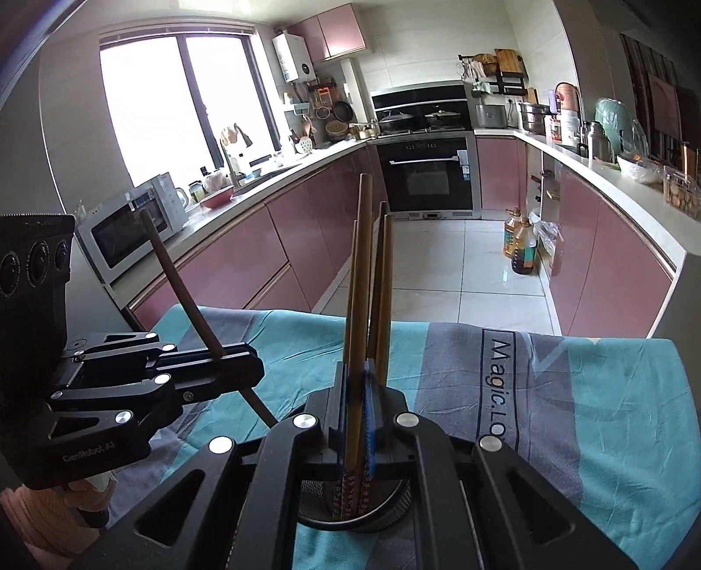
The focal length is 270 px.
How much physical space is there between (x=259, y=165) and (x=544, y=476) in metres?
2.168

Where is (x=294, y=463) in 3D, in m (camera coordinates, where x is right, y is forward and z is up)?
(-0.016, 0.063, -0.044)

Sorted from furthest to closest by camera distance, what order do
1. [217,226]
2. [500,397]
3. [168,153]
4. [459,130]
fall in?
[459,130], [168,153], [217,226], [500,397]

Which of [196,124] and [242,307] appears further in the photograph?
[196,124]

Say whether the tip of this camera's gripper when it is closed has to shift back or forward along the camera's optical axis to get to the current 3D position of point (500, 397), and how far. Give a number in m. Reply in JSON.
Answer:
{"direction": "forward", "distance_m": 0.093}

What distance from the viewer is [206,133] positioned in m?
1.383

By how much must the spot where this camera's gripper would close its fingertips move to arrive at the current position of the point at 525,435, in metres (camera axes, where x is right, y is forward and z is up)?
(0.154, 0.054, -0.082)

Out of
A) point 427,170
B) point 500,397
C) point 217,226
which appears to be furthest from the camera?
point 427,170

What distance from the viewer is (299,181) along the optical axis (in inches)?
52.49

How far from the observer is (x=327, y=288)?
168.9cm

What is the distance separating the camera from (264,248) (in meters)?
1.134

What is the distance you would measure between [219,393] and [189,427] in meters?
0.262

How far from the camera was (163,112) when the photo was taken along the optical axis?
102.9 cm

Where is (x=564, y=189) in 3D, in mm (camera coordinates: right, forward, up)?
(899, 799, 482)

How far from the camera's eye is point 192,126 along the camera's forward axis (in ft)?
4.168

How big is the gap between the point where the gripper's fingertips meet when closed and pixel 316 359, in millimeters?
210

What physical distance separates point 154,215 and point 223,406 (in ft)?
2.829

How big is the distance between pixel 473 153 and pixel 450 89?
748 mm

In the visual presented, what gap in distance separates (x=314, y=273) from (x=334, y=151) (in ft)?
3.294

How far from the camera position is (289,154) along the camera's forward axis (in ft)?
6.751

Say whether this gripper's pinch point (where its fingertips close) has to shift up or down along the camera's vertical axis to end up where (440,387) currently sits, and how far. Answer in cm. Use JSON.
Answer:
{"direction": "down", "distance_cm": 4.8}

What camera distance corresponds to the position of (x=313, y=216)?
58.60 inches

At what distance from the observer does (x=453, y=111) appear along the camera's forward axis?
1.838 m

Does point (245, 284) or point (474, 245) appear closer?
point (245, 284)

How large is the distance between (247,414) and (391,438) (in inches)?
10.51

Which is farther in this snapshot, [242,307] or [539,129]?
[539,129]

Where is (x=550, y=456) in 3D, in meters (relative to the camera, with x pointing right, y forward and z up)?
(0.173, 0.158, -0.134)
